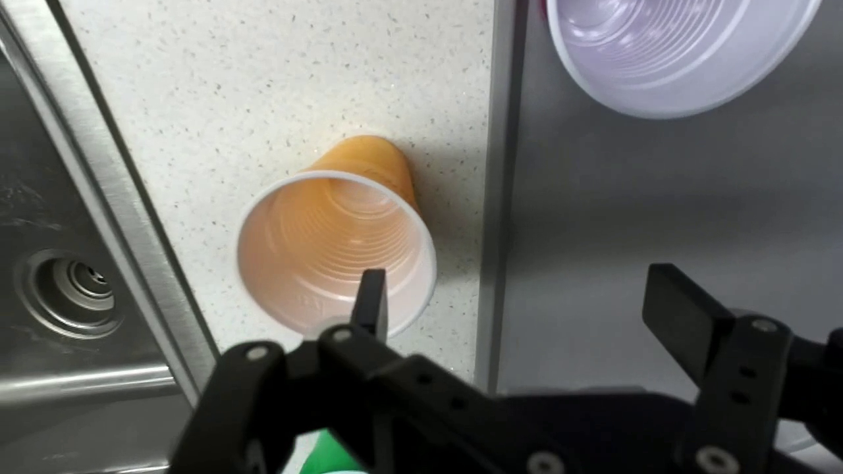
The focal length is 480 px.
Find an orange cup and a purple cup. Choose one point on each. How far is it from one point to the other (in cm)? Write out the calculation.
Orange cup: pixel (329, 237), depth ≈ 29.6 cm
Purple cup: pixel (678, 60), depth ≈ 21.2 cm
Difference across the image ≈ 18.8 cm
Depth difference = 29.6 - 21.2 = 8.4 cm
Total distance = √(difference across the image² + depth difference²) = √(18.8² + 8.4²) = 20.6 cm
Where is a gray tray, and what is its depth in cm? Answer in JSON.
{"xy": [593, 210], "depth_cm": 32.7}
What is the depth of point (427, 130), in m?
0.31
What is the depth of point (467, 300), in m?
0.36
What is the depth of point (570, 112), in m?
0.30
